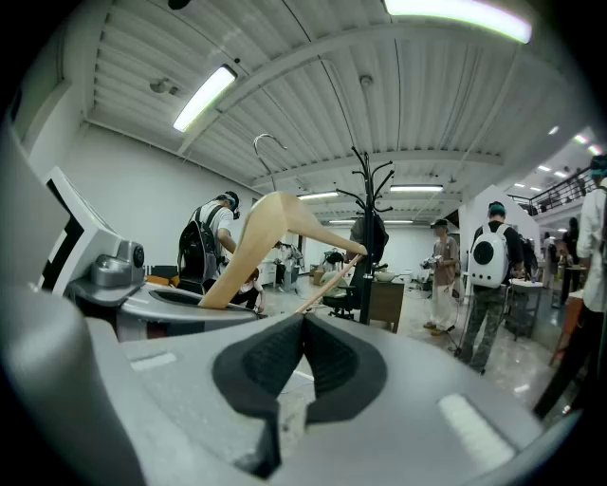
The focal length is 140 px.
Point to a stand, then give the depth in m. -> (368, 190), 0.80 m
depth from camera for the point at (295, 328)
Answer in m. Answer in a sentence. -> The image puts the point at (295, 328) at a depth of 0.10 m.
